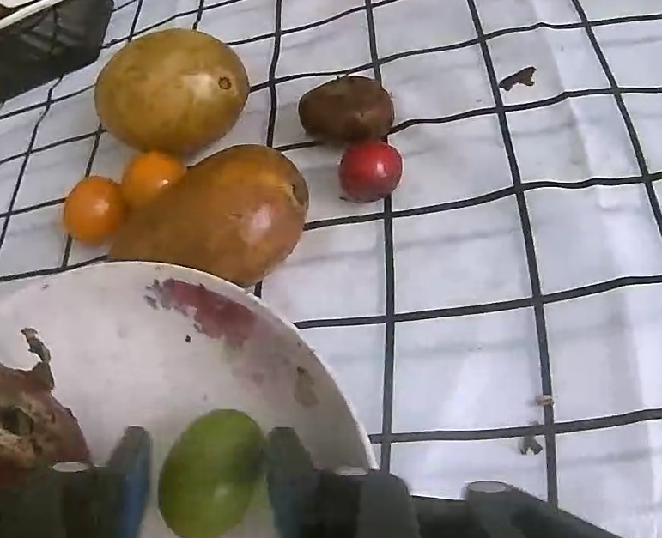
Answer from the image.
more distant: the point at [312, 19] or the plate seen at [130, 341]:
the point at [312, 19]
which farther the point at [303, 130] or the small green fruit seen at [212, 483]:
the point at [303, 130]
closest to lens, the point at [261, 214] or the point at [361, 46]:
the point at [261, 214]
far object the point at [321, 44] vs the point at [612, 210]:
the point at [321, 44]
